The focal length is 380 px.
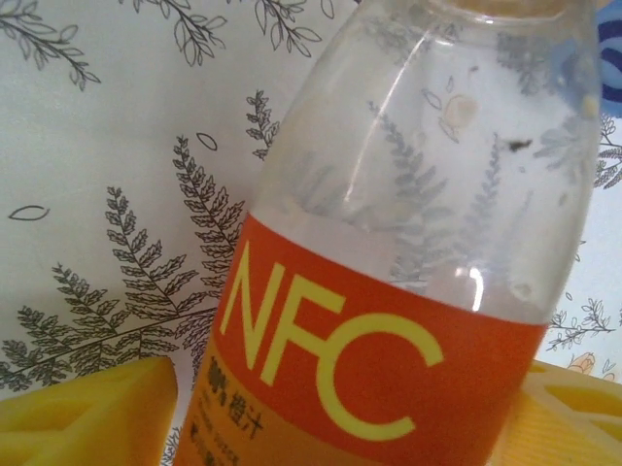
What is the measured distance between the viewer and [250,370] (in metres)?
0.065

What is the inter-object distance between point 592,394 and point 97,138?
108 mm

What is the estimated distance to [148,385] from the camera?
0.082m

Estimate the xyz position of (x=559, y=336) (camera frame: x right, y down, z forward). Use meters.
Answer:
(0.100, 0.042, 0.153)

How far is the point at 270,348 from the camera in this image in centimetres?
6.4

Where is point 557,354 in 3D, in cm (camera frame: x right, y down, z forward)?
(10.2, 5.1, 15.7)

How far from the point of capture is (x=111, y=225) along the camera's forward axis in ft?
0.272

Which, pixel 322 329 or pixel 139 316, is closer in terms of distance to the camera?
pixel 322 329

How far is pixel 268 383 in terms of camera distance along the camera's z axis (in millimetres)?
64

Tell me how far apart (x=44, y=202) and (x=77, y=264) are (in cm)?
1.5

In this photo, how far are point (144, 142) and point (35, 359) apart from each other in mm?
56

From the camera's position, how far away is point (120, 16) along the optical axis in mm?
72

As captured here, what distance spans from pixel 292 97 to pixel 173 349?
69 millimetres

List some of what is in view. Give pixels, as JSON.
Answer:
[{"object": "orange bottle", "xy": [389, 320]}]

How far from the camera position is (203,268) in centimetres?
9.3

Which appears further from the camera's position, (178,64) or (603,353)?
(603,353)

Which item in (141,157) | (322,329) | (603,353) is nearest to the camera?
(322,329)

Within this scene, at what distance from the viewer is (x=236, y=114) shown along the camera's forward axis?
85mm
